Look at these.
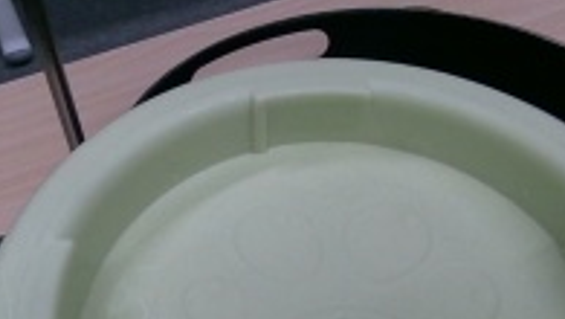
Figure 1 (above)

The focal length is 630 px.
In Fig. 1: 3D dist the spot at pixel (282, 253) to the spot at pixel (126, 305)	0.02 m
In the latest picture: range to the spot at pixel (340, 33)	0.37 m
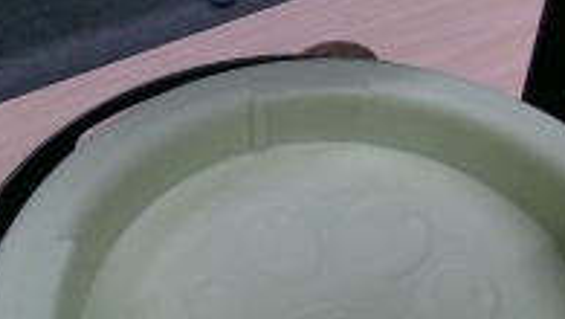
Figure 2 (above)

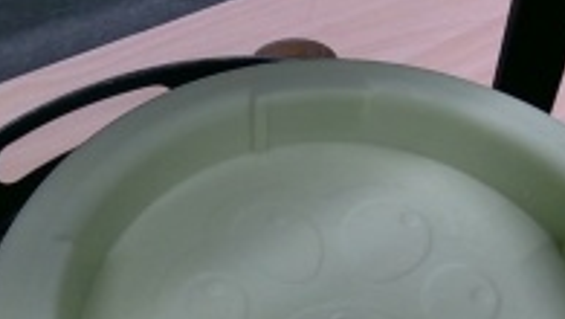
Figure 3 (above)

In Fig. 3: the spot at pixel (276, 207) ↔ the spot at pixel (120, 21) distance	1.74 m
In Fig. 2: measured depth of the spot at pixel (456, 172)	0.09 m
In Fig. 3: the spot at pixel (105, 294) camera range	0.07 m
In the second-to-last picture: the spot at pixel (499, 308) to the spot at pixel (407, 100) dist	0.03 m
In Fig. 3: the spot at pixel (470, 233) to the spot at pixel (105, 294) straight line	0.05 m
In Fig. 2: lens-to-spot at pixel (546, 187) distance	0.08 m
